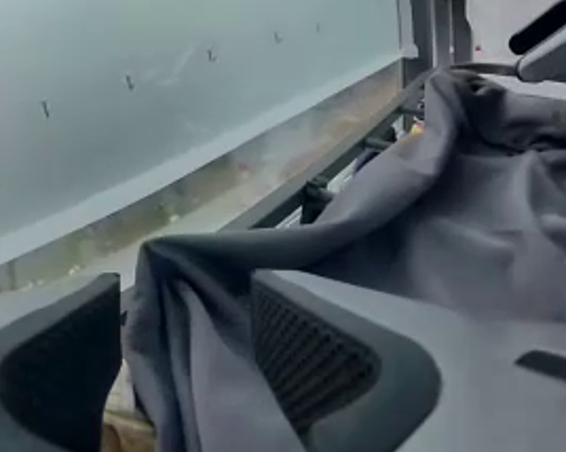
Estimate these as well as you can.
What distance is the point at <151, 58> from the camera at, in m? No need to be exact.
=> 0.47 meters or so.
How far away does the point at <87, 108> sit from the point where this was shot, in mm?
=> The point at <87, 108> sits about 430 millimeters away.
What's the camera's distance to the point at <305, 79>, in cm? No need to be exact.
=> Around 81 centimeters.
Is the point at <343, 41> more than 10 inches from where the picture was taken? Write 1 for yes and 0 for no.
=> 1
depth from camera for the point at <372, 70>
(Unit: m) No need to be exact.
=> That's 1.06 meters.
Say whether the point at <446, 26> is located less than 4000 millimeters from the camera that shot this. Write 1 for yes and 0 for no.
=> 1
